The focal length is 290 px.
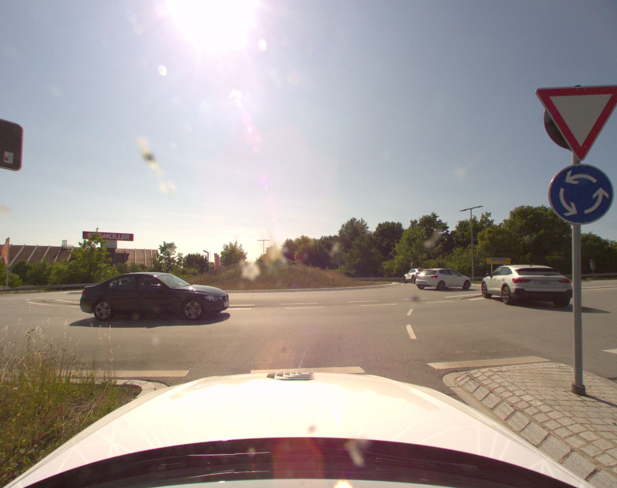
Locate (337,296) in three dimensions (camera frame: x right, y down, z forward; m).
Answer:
(1.48, 2.69, 14.94)

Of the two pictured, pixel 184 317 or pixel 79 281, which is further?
pixel 79 281

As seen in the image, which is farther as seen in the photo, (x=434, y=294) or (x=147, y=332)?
(x=434, y=294)

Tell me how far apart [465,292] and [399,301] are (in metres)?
7.42

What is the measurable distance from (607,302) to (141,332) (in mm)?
17219

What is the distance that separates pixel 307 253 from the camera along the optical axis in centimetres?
7055

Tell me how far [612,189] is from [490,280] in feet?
39.5

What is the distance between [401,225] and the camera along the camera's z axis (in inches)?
2759

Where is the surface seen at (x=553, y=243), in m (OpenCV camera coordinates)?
(42.18, 0.10, 53.47)

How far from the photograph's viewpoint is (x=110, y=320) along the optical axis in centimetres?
830

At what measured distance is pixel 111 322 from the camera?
7.91m

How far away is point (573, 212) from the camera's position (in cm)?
312

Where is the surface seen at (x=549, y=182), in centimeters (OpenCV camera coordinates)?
(241, -60, 314)

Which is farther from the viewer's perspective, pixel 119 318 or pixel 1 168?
pixel 119 318

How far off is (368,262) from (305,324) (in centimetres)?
4878

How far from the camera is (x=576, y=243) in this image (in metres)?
53.1

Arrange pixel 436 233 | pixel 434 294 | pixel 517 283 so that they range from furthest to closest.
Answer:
pixel 436 233 → pixel 434 294 → pixel 517 283

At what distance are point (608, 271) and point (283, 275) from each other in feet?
176

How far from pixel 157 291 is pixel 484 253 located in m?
48.7

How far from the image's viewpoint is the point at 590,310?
9901 millimetres

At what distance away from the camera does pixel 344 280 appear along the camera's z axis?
2647cm

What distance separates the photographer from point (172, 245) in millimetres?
59799

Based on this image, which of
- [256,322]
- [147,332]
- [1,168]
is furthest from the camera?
[256,322]
